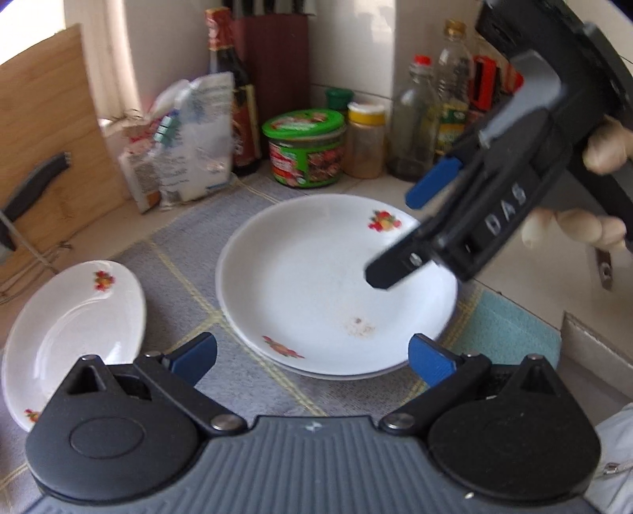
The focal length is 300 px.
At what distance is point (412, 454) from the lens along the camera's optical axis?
0.160ft

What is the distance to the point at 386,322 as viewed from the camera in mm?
218

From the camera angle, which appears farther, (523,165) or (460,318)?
(460,318)

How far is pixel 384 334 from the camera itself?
0.209 m

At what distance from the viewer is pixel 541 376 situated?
70mm

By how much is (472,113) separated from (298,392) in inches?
18.60

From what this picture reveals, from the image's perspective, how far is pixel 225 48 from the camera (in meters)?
0.281

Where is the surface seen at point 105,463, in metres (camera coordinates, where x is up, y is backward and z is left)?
(-0.039, -0.037, 0.042)

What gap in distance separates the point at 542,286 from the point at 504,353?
0.363 ft

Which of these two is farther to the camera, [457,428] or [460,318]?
[460,318]

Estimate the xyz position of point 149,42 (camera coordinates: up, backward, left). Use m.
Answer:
(0.306, -0.272, 0.230)

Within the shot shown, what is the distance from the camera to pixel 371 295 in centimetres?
23.8

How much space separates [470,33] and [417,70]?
0.223 metres

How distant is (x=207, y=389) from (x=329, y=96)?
369mm

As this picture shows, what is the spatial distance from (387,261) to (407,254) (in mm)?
12

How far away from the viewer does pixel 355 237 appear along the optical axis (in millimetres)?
275

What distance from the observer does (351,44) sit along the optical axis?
1.069 feet

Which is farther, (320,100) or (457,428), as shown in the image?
(320,100)

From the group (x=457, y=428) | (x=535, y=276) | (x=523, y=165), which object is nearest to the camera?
(x=457, y=428)

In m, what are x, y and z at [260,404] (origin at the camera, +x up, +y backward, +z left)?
(-0.092, -0.179, 0.037)

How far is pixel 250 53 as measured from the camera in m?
0.311

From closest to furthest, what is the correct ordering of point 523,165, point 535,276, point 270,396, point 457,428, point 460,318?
point 457,428, point 523,165, point 270,396, point 460,318, point 535,276

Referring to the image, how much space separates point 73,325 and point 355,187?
0.359 metres
